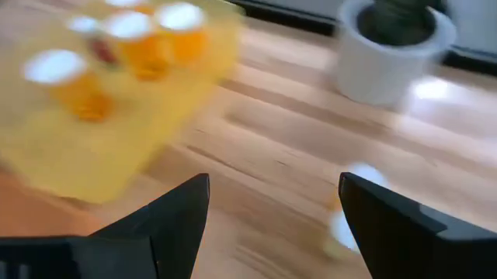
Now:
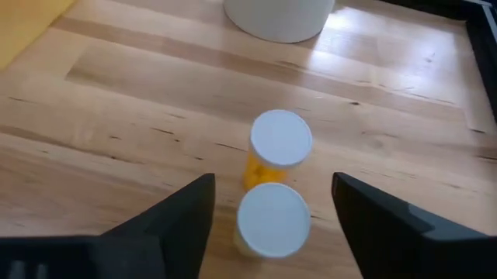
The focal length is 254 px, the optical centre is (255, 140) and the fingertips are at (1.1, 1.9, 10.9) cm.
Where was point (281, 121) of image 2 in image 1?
[362, 166]
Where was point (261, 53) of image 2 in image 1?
[354, 113]
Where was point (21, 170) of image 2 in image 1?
[200, 173]
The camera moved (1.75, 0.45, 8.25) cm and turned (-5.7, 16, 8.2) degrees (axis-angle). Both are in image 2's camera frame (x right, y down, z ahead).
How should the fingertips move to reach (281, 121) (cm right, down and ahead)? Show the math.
Match in image 1: (362, 166)
Lens distortion: small
Corrected for the turn = (362, 166) rotated by (5.7, -16, -8.2) degrees = (286, 130)
Shift in y = 130 - 121 = 9 px, too small to triangulate
Estimated depth ~ 10.8 cm
Right of the camera = (x - centre x) * depth / focal length = (281 - 255) * 10.8 / 254 = 1.1 cm
Down from the camera = (y - centre y) * depth / focal length = (121 - 140) * 10.8 / 254 = -0.8 cm
From the fingertips = (right, down, depth) - fingertips = (1.1, -0.8, 10.8) - (1.1, 1.9, 10.9) = (0.0, -2.7, -0.1) cm
Between the fingers? no
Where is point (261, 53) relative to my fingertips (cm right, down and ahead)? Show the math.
Match in image 1: (354, 113)
Lens distortion: small
Corrected for the turn = (354, 113) rotated by (5.7, -16, -8.2) degrees = (273, 81)
Shift in y = 81 - 53 = 28 px
Pixels from centre = 81 - 140 = -59 px
Depth = (focal length * move down - pixels from centre * move ahead) / shift = (254 * 0.45 - (-59) * 8.25) / 28 = (114.3 - (-486.75)) / 28 = 601.05 / 28 = 21.5 cm
Right of the camera = (x - centre x) * depth / focal length = (261 - 255) * 21.5 / 254 = 0.5 cm
Down from the camera = (y - centre y) * depth / focal length = (53 - 140) * 21.5 / 254 = -7.4 cm
From the fingertips = (right, down, depth) - fingertips = (0.5, -7.4, 21.5) - (1.1, 1.9, 10.9) = (-0.6, -9.3, 10.6) cm
Between the fingers? no
